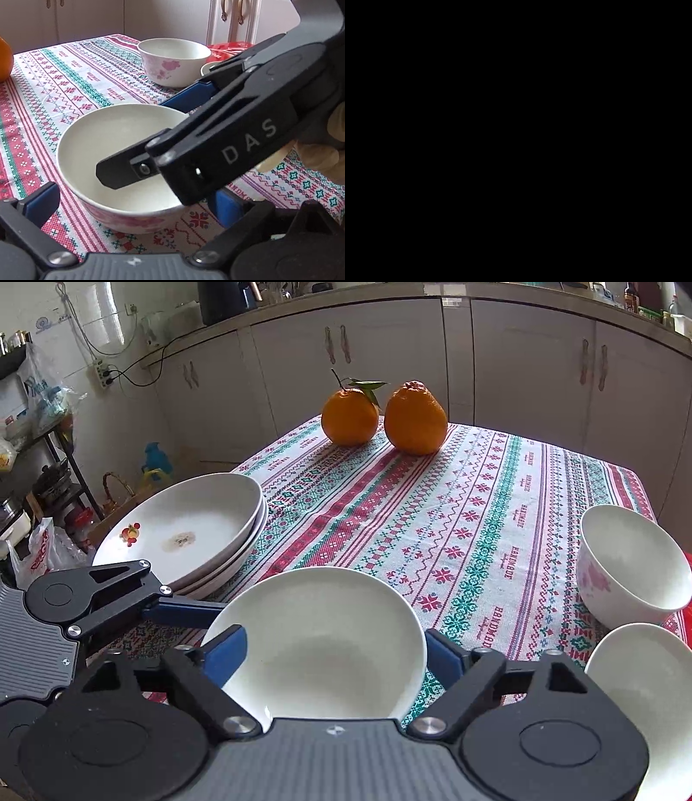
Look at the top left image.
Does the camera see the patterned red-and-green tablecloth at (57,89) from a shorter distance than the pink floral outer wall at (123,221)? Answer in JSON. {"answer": false}
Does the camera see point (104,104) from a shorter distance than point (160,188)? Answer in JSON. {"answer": false}
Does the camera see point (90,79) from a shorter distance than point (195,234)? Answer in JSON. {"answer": false}
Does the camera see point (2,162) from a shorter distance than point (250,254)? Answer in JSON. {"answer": false}
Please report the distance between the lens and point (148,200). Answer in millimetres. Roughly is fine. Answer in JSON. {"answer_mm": 175}
